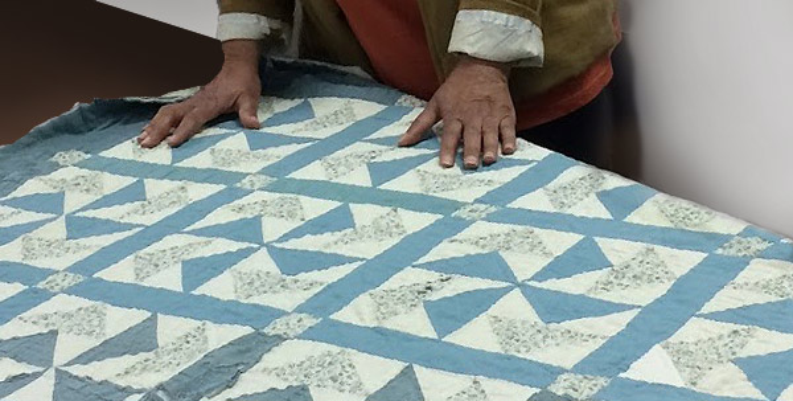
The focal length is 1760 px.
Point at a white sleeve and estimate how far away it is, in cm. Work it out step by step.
Position in the image: (497, 37)
Endpoints: (453, 28), (543, 48)
Apparent size = √((543 − 453)² + (48 − 28)²) = 92 px
Actual size ≈ 14.0 cm
Depth = focal length × actual size / apparent size = 1760 × 14.0 / 92 = 267.8 cm
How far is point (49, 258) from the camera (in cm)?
249.3
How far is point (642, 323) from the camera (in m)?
2.193
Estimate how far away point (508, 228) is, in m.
2.429
